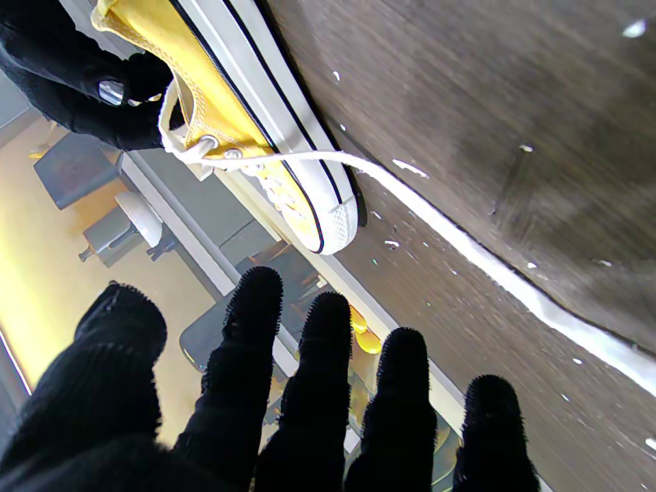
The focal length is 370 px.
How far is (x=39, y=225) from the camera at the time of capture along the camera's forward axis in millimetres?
669

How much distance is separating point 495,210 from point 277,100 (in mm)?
124

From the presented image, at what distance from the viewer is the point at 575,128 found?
0.10m

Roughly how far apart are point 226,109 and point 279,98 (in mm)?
29

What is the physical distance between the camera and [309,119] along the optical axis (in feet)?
0.71

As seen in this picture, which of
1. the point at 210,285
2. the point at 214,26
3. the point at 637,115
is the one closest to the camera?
the point at 637,115

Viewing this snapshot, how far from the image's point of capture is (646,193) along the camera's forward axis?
97 millimetres

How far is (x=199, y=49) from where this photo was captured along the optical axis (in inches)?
6.88

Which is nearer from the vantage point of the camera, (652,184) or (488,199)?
(652,184)

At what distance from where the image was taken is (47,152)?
72.6cm

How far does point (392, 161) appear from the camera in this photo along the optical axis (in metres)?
0.20

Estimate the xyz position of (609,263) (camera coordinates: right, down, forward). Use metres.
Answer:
(0.088, 0.006, 0.124)

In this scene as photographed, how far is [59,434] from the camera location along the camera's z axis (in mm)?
51

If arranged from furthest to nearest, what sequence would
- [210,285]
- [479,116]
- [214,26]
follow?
1. [210,285]
2. [214,26]
3. [479,116]

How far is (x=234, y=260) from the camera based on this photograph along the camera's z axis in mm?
616

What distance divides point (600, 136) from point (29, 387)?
78.7cm

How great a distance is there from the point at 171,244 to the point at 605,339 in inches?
24.34

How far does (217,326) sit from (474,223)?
498mm

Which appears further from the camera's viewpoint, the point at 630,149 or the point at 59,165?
the point at 59,165

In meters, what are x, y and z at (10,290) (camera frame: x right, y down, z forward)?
(-0.581, 0.081, 0.629)

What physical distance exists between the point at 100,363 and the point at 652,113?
0.386ft

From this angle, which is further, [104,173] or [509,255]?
[104,173]

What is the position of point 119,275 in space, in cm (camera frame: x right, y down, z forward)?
(-36.5, 5.1, 62.4)
